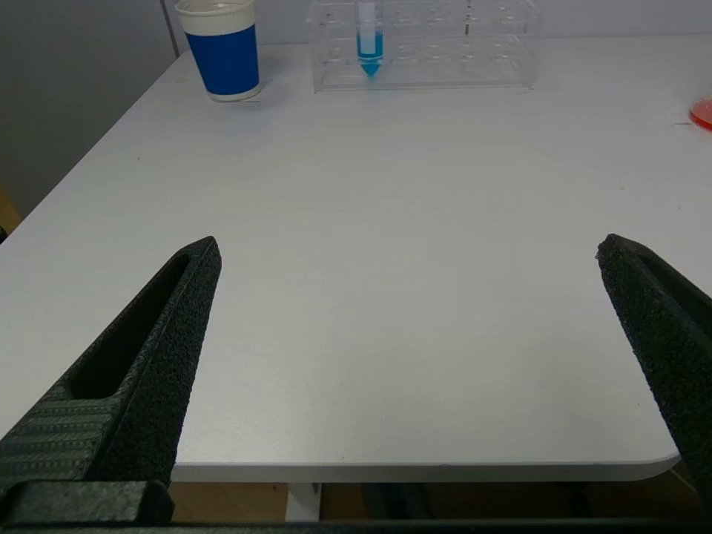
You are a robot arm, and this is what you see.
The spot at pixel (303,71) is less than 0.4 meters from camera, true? No.
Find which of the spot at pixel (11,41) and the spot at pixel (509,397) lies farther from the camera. spot at pixel (11,41)
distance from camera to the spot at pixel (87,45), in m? 0.743
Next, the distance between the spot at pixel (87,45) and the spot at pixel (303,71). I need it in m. 0.387
